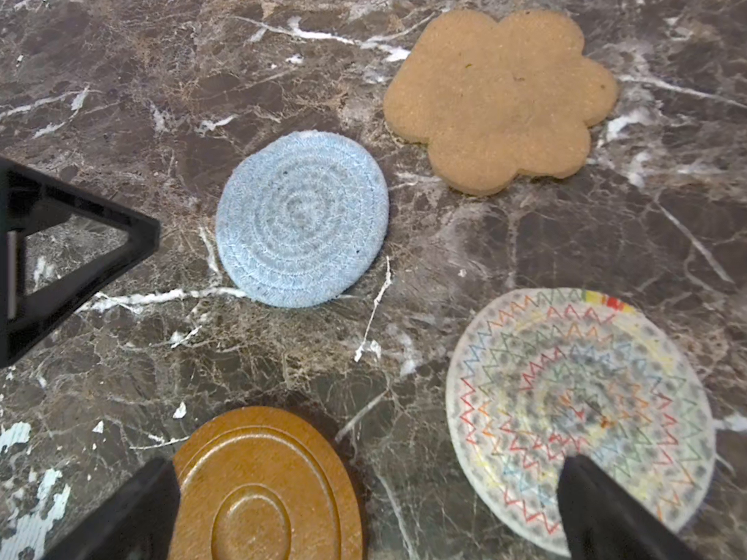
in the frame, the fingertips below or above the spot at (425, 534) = above
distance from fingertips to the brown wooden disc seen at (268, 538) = 0.136 m
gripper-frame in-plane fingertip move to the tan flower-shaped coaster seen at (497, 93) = 0.080 m to the right / 0.053 m up
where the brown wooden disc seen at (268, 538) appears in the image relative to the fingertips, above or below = below
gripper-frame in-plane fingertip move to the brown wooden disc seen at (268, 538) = 0.044 m to the left / 0.117 m down
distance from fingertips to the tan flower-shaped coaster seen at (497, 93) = 0.210 m
